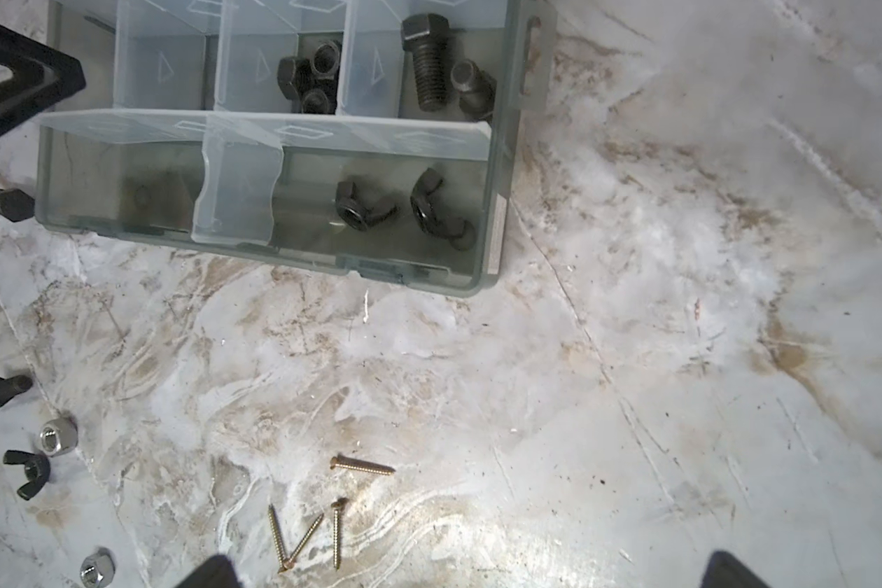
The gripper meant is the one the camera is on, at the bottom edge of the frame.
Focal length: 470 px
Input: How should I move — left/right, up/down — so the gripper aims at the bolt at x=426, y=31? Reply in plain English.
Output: 1.9 centimeters to the left and 9.7 centimeters up should do it.
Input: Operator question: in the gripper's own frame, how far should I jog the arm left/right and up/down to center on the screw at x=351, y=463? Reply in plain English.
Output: To line the gripper up with the screw at x=351, y=463 in its own frame, it should move 6.9 centimeters to the left and 11.8 centimeters down.
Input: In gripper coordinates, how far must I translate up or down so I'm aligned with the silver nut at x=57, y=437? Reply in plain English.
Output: The up/down offset of the silver nut at x=57, y=437 from the tool axis, in the end effector's frame, is 15.0 centimeters down.
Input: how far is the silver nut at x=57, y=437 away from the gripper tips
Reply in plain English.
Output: It's 40.0 centimeters.
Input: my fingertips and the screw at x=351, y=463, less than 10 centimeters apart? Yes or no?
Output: no
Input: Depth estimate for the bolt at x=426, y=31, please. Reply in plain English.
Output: 23.7 centimeters, roughly.
